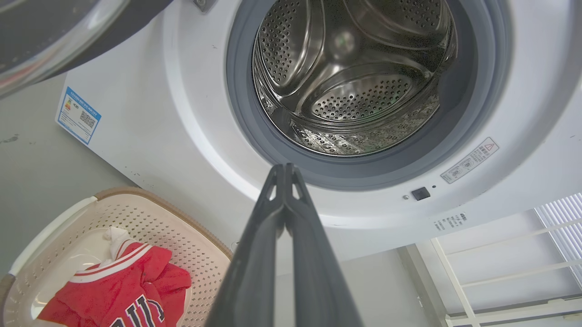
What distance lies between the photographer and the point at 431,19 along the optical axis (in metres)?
0.507

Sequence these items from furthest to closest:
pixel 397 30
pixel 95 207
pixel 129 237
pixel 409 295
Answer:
pixel 409 295, pixel 397 30, pixel 129 237, pixel 95 207

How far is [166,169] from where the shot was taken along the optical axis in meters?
0.427

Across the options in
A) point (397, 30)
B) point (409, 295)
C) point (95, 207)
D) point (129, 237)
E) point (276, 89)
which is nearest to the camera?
point (95, 207)

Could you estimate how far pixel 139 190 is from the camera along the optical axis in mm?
363

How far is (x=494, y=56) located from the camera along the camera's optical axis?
0.772 ft

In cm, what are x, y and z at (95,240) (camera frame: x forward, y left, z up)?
(40.6, 36.3, -15.5)

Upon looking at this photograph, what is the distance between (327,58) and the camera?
0.633 meters

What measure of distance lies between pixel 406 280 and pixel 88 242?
5.444 ft

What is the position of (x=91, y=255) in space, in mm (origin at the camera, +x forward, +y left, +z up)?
(391, 358, -177)

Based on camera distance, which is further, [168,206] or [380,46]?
[380,46]

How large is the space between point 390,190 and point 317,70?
16.85 inches

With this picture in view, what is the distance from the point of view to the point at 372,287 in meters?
1.083

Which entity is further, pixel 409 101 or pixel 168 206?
pixel 409 101

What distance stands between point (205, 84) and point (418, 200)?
388mm

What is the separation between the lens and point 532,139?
26.9 cm

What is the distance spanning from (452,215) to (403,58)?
43.4cm

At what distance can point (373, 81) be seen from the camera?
653mm

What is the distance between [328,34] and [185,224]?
57.0cm

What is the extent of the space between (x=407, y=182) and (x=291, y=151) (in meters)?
0.202

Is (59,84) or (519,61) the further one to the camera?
(59,84)

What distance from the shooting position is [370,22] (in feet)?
1.816

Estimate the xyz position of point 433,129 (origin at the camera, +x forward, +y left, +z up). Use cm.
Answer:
(33.9, -22.1, 4.4)
